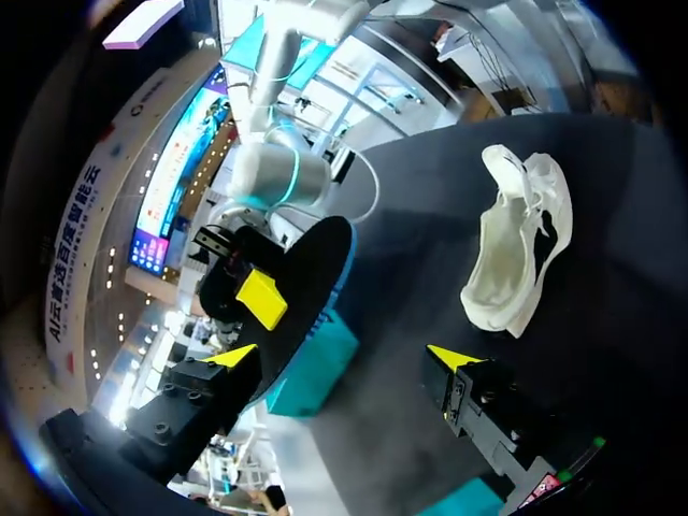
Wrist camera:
depth from camera for the spot at (235, 240)
[centimetres]
Approx. 20.0 cm
Taking depth into account, what's the distance between the spot at (178, 200) and the spot at (283, 429) in centimetres?
Approx. 762.3 cm
What's the depth to the spot at (178, 200) in centimetres?
Approx. 575.0 cm
I want the one farther from the camera, the spot at (410, 160) or the spot at (352, 131).
The spot at (352, 131)
camera distance: the spot at (333, 427) less than the spot at (393, 427)? Answer yes or no.
No
The spot at (283, 429) is how far from the camera in centimetres?
Approx. 67.1 cm
